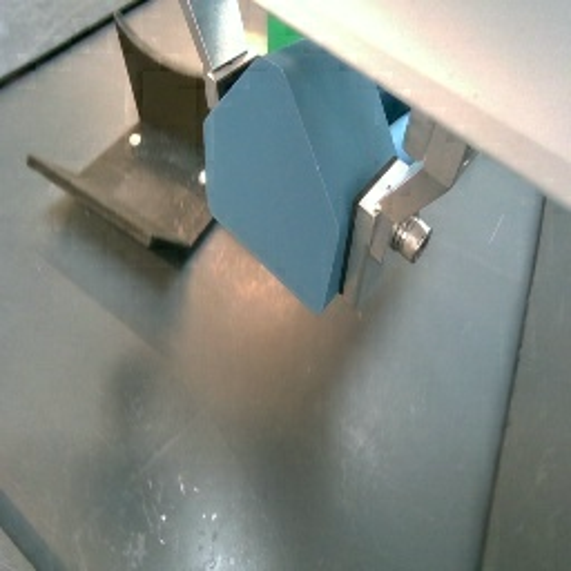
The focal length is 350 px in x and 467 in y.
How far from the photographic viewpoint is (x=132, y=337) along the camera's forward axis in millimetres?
216

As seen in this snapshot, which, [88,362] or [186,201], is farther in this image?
[186,201]

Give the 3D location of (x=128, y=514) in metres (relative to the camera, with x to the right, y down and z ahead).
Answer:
(-0.073, 0.083, 0.168)

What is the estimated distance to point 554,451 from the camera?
0.507 ft

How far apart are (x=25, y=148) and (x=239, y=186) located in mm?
285

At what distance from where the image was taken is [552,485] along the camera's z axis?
0.147 metres

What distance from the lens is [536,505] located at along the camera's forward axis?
14.7 centimetres

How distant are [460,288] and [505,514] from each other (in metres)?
0.109

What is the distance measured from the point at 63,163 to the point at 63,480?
21.3 cm

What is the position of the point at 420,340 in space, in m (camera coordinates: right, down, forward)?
(0.086, 0.025, 0.212)

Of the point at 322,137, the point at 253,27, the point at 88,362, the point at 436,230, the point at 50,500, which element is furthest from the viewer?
the point at 253,27

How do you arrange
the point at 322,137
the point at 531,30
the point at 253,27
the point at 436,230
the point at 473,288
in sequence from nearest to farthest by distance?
1. the point at 531,30
2. the point at 322,137
3. the point at 473,288
4. the point at 436,230
5. the point at 253,27

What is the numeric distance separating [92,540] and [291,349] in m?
0.123

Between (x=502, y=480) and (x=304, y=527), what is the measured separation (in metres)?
0.095

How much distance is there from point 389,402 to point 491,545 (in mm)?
64

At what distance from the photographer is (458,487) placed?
0.172 metres

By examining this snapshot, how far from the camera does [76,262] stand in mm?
246

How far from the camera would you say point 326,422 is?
7.42 inches

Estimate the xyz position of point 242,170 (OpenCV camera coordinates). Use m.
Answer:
(-0.014, -0.033, 0.132)

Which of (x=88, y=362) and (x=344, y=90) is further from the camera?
(x=88, y=362)

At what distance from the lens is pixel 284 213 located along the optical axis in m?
0.125

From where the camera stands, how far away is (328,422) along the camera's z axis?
18.8 centimetres

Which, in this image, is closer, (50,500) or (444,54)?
(444,54)
